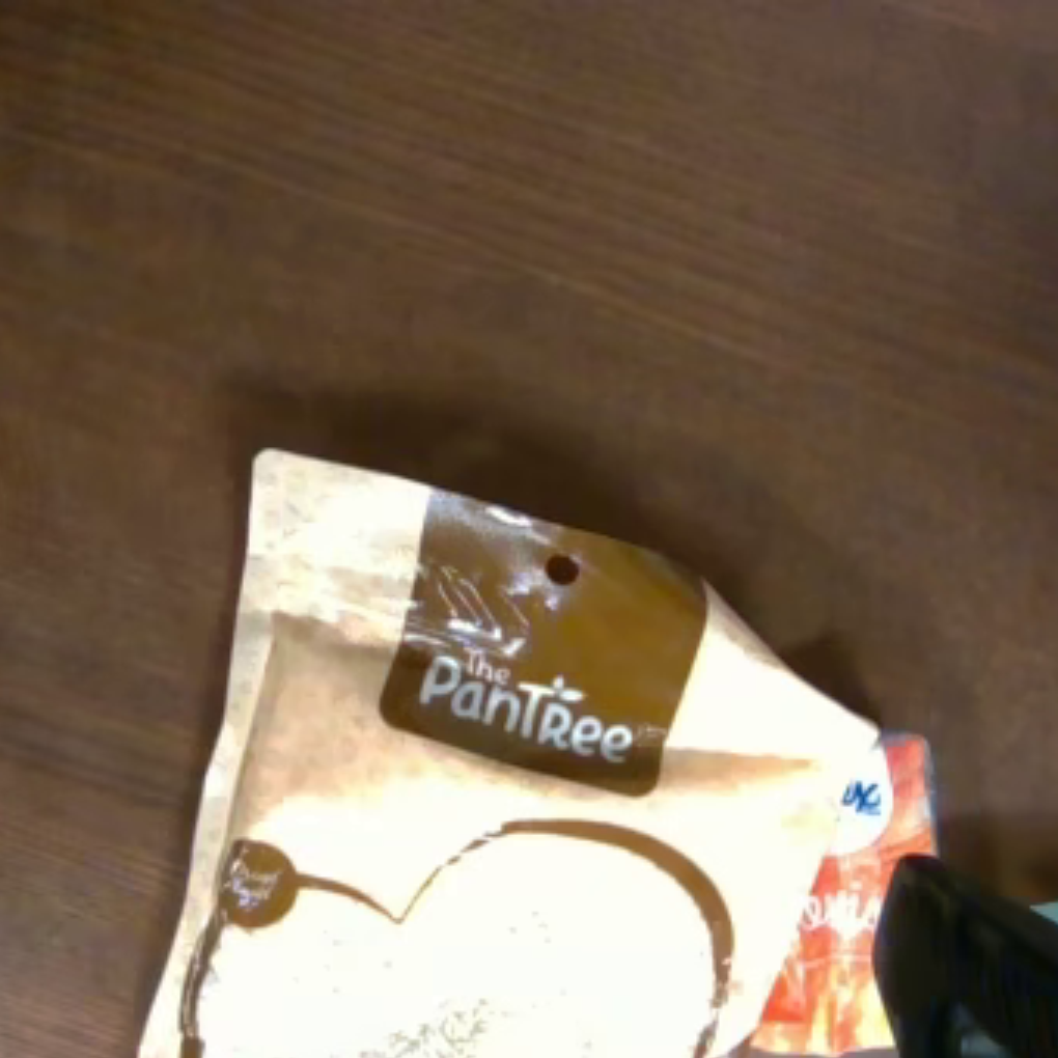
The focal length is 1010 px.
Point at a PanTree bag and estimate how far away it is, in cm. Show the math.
Pixel: (530, 763)
Edges: (205, 785), (803, 903)
Span in the image = sqrt((803 - 205)^2 + (903 - 785)^2) = 610 px
True span ≈ 15.2 cm
Depth = focal length * true span / span in the image = 1010 * 15.2 / 610 = 25.2 cm
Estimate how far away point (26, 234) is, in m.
0.282
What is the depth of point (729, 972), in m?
0.248
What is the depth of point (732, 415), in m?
0.276
